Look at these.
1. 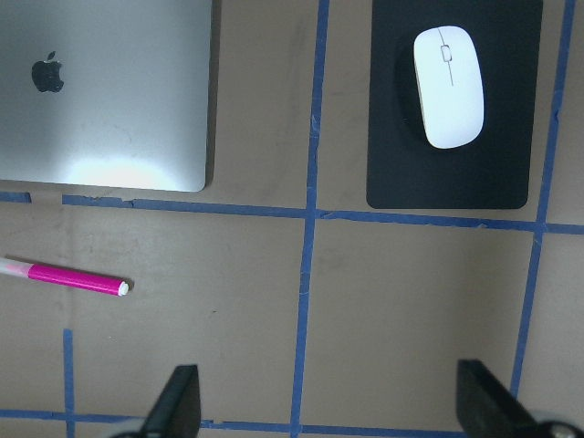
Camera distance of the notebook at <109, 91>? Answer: ~40.5 centimeters
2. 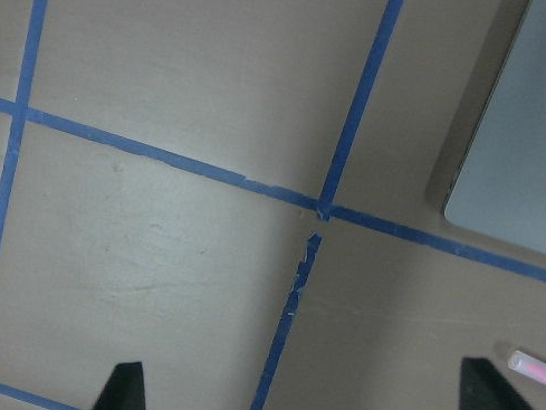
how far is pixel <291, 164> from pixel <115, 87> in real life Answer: ~14.3 centimeters
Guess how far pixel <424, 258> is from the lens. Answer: ~39.8 centimeters
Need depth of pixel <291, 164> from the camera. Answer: ~38.6 centimeters
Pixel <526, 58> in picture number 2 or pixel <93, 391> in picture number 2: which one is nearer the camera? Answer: pixel <526, 58> in picture number 2
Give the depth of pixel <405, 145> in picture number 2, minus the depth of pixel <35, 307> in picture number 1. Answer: -6.6 centimeters
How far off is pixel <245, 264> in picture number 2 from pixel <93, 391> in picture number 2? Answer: ~17.7 centimeters
